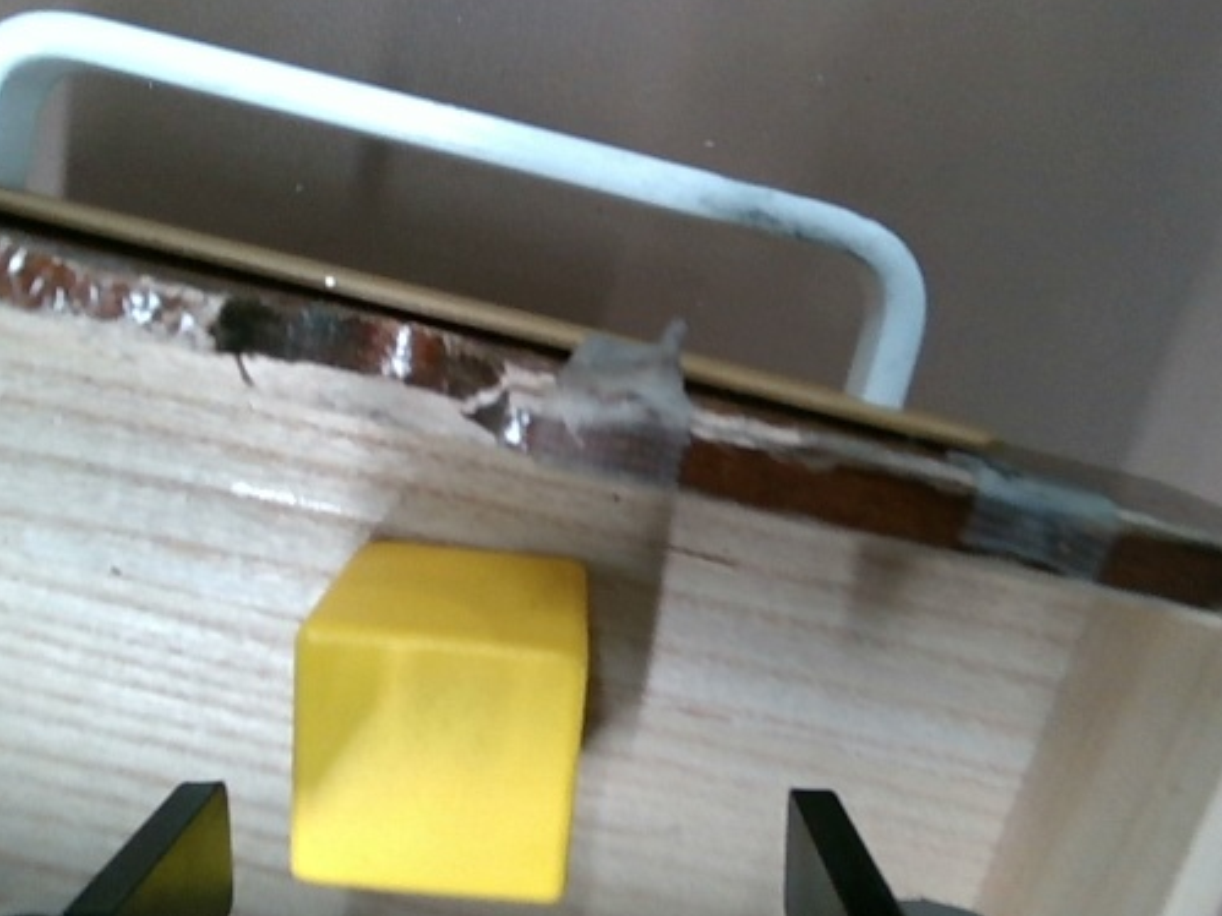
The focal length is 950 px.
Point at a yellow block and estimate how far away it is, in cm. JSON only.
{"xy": [439, 657], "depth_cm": 15.8}
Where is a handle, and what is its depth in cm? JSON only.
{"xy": [25, 52], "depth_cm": 15.3}
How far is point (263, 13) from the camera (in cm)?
28.5
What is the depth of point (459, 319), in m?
0.149
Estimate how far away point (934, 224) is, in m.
0.297
